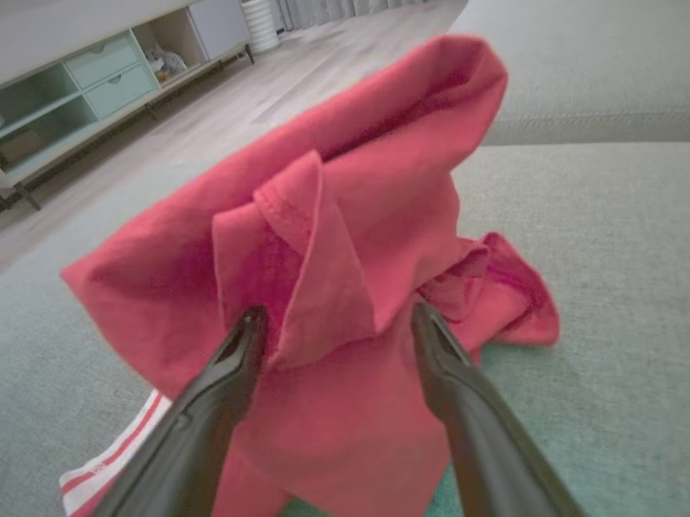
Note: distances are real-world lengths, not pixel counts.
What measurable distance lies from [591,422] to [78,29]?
2.835 m

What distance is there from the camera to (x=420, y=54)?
109 mm

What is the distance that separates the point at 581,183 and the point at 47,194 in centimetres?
226.8

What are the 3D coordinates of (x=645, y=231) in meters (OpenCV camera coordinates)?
(0.163, -0.015, 0.194)

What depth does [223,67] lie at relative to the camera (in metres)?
3.001

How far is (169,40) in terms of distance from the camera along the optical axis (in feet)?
7.985

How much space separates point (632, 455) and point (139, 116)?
2.912m

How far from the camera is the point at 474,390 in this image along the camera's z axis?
76mm

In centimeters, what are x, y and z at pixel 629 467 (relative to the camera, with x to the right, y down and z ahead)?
(9.9, 7.2, 11.6)

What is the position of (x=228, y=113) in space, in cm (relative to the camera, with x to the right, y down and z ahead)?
(-63.4, -78.7, 198.1)

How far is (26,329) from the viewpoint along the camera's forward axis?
0.273 meters

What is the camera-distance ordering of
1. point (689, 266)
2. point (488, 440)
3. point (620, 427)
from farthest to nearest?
1. point (689, 266)
2. point (620, 427)
3. point (488, 440)

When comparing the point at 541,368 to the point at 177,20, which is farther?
the point at 177,20

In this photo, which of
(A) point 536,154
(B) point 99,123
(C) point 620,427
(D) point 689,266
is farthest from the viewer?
(B) point 99,123

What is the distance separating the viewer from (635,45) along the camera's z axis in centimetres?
44.7

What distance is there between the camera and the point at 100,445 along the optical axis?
17.6 centimetres

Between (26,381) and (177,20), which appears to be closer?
(26,381)

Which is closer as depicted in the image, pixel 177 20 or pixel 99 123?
pixel 99 123

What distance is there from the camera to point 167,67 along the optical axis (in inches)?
92.82

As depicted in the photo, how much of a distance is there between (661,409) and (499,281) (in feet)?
0.245

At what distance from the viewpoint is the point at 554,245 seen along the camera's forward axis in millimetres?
200

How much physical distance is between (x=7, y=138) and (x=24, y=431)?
219.2 centimetres

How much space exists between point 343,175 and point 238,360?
0.056 meters
